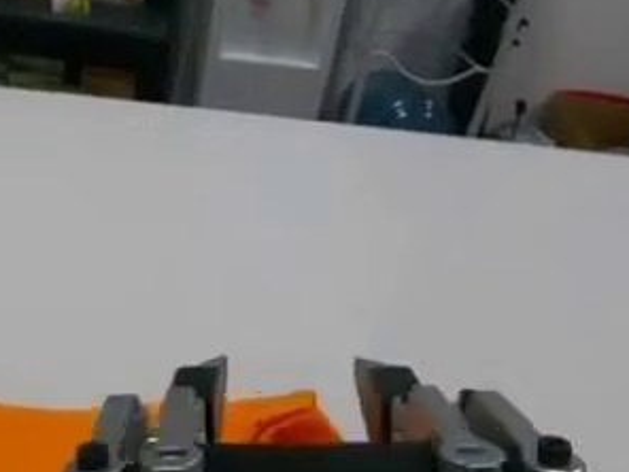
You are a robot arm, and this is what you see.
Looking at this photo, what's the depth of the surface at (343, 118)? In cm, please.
178.7

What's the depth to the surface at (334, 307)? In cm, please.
43.6

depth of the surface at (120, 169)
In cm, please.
50.4

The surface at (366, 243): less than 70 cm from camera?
yes

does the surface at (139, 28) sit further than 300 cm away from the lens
no

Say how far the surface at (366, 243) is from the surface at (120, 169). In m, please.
0.187

